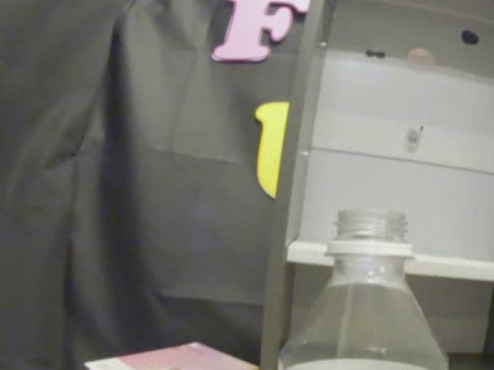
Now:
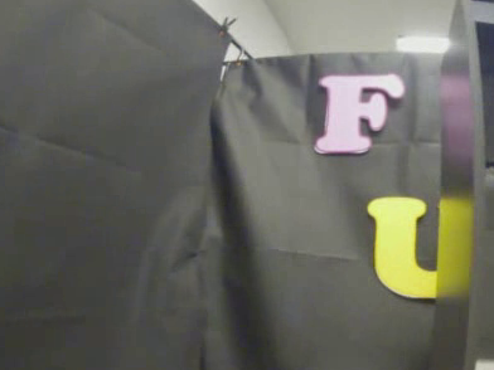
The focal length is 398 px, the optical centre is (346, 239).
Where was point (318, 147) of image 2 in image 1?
[215, 55]
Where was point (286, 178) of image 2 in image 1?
[178, 82]
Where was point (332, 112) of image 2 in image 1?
[235, 23]
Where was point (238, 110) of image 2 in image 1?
[143, 21]
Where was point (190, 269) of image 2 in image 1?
[66, 168]
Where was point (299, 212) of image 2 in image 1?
[183, 115]
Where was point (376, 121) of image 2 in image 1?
[277, 32]
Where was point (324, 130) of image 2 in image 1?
[224, 39]
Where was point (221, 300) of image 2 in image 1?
[95, 205]
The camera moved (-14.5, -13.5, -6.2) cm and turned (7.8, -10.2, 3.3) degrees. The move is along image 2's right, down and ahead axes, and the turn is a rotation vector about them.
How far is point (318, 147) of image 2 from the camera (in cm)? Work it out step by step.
In image 1: (215, 55)
Lens distortion: too large to triangulate
Estimated depth ≈ 125.3 cm
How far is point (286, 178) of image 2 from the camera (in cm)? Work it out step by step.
In image 1: (178, 82)
Lens distortion: too large to triangulate
Estimated depth ≈ 121.5 cm
